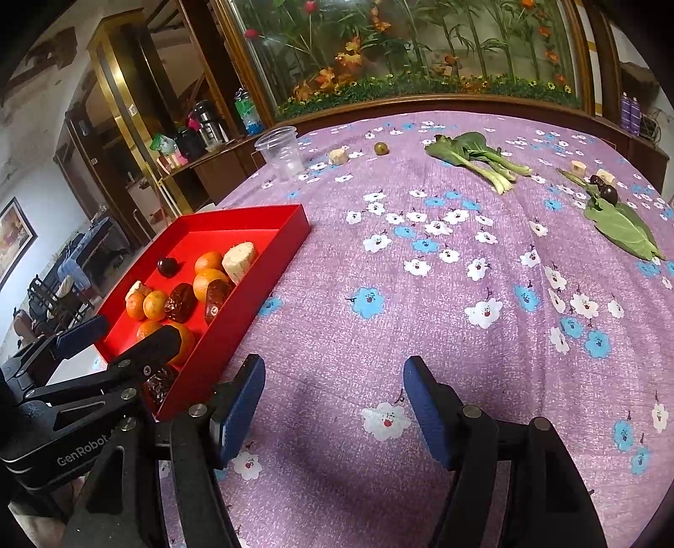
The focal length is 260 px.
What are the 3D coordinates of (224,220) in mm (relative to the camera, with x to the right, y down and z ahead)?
(-145, -94, 315)

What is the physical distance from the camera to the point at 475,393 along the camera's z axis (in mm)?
120

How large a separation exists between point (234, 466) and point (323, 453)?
6.0cm

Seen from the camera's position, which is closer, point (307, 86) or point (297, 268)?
point (297, 268)

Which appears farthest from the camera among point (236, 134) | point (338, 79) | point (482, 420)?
point (236, 134)

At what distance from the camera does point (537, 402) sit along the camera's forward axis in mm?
100

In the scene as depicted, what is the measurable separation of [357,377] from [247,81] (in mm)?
1591

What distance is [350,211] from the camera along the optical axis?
27.3cm

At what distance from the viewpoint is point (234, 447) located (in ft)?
0.221

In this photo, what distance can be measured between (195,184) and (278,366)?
7.361ft

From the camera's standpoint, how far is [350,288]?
203 mm

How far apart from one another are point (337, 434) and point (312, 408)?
0.023 m

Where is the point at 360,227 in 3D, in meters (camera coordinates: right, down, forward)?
(0.027, -0.062, 0.251)

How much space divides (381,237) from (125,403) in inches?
8.74

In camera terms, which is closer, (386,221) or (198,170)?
(386,221)

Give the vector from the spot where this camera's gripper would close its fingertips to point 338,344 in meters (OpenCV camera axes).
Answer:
(0.003, -0.001, 0.040)

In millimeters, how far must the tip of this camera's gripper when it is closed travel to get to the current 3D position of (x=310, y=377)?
38

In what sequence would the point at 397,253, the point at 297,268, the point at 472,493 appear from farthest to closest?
the point at 297,268 > the point at 397,253 > the point at 472,493

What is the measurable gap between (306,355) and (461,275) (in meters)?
0.128

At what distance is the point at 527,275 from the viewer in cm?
15.6

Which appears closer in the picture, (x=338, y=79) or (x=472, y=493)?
(x=472, y=493)

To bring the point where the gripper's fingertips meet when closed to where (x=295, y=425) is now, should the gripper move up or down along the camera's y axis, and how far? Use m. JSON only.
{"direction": "down", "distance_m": 0.043}

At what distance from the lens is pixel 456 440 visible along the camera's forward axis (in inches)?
2.45

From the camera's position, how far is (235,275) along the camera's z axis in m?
0.222

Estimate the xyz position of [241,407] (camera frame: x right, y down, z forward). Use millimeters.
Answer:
(-33, 41, 81)

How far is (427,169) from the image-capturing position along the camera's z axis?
11.93 inches

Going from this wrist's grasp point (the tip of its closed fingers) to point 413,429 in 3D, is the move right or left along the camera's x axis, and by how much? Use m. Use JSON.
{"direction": "right", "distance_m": 0.041}
